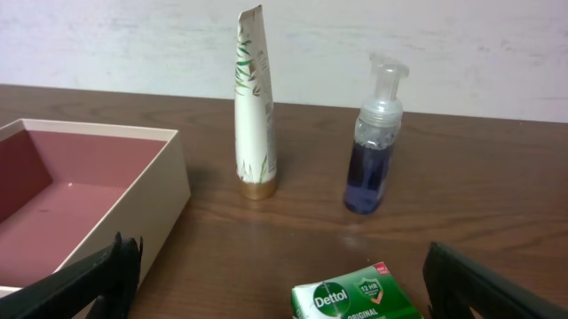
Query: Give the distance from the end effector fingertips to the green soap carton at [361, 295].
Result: About 13.1 centimeters.
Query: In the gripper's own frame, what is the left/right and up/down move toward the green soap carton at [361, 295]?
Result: Move 5.5 centimeters right and 9.7 centimeters down.
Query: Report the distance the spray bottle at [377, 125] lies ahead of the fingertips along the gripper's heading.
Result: 20.6 centimeters or so.
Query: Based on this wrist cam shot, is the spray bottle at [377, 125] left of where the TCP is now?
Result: no
